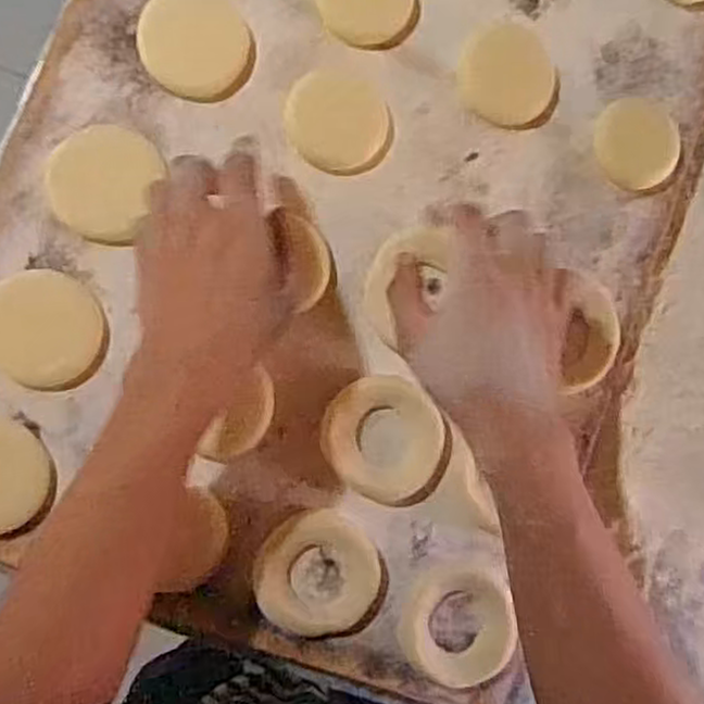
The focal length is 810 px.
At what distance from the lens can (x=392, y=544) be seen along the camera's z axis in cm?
53.0

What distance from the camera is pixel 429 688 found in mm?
529

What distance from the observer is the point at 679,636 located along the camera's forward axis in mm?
577

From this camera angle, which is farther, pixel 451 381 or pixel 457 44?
pixel 457 44

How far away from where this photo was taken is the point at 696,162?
2.004 feet

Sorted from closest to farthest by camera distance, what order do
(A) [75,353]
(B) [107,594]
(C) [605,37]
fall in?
1. (B) [107,594]
2. (A) [75,353]
3. (C) [605,37]

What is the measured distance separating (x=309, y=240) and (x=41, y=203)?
168 millimetres

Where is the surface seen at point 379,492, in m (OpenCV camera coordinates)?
(0.018, 0.093, 0.531)

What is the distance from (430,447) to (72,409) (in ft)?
0.756

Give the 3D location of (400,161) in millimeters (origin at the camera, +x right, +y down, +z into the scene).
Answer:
(33, -128, 552)

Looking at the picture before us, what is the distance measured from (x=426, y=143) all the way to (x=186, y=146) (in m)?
0.159

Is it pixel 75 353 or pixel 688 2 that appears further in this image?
pixel 688 2

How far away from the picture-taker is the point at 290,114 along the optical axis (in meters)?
0.545

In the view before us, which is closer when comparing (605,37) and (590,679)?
(590,679)

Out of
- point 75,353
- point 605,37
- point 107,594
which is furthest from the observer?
point 605,37

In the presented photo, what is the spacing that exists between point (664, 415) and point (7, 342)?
0.453 m

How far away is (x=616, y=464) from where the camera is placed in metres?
0.571

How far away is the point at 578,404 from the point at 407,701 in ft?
0.765

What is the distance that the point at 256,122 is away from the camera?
1.772 feet

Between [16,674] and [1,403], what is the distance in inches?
7.33

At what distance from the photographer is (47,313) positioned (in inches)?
20.05

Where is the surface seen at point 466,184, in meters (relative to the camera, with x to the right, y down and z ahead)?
(0.079, -0.114, 0.558)

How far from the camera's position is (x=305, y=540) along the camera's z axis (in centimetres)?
51.8
